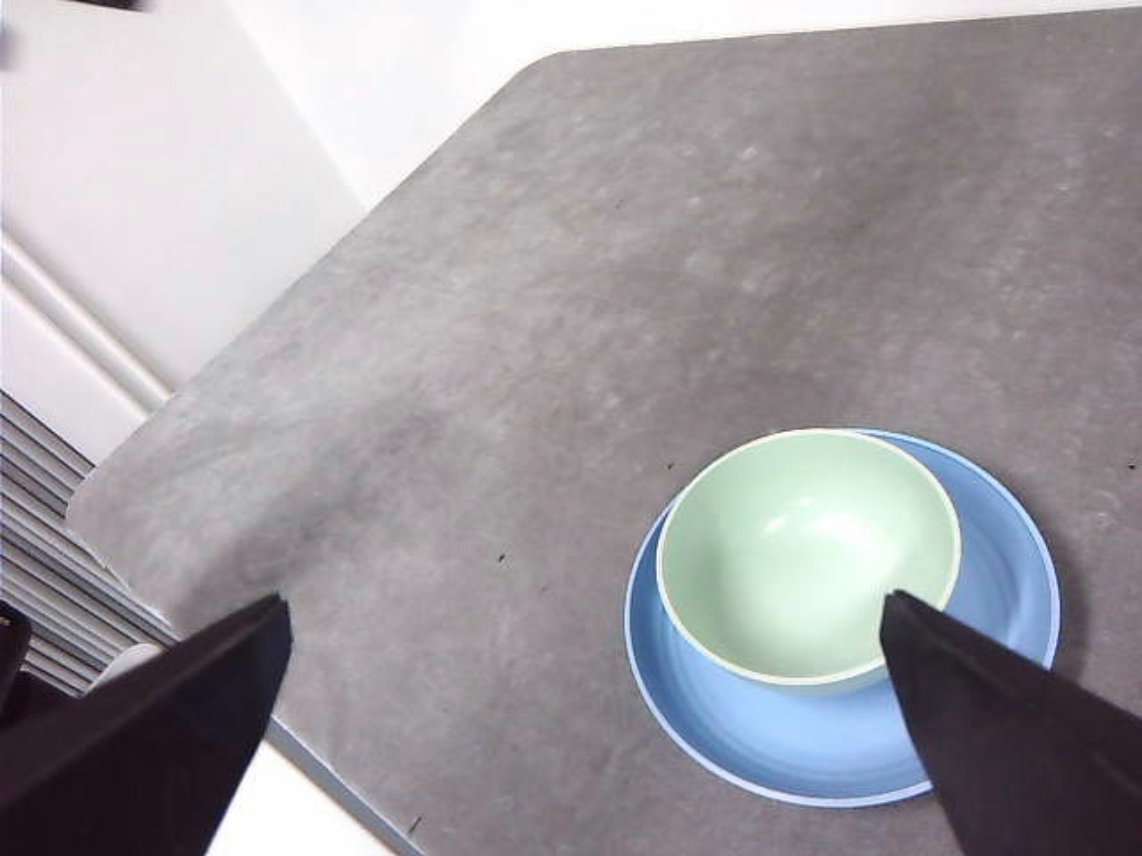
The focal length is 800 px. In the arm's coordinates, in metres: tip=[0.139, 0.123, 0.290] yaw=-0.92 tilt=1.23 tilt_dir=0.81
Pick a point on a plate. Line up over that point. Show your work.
Plate: at (1021, 589)
Where the gripper would land: below the picture
Offset right in the picture ~ 0.102 m
Offset up in the picture ~ 0.147 m
Picture right, in the arm's axes = (cos(yaw), sin(yaw)) = (cos(-0.92), sin(-0.92)) = (0.606, -0.796)
Picture up, in the arm's axes = (-sin(yaw), cos(yaw)) = (0.796, 0.606)
Move = offset right * picture right + offset up * picture up = 0.102 * (0.606, -0.796) + 0.147 * (0.796, 0.606) = (0.179, 0.008) m
New position = tip + move = (0.139, 0.123) + (0.179, 0.008) = (0.318, 0.131) m
Distance to move = sqrt(0.179**2 + 0.008**2) = 0.179 m
Lined up to begin with (within 0.02 m)? 0.179 >= 0.02, so no
